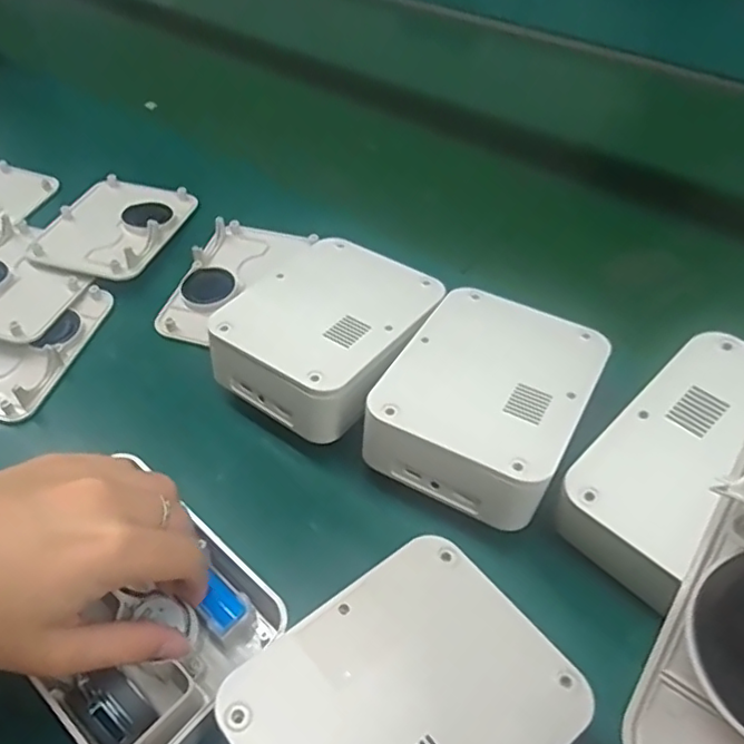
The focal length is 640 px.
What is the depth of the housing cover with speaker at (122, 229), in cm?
52.1
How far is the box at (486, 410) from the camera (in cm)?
35.6
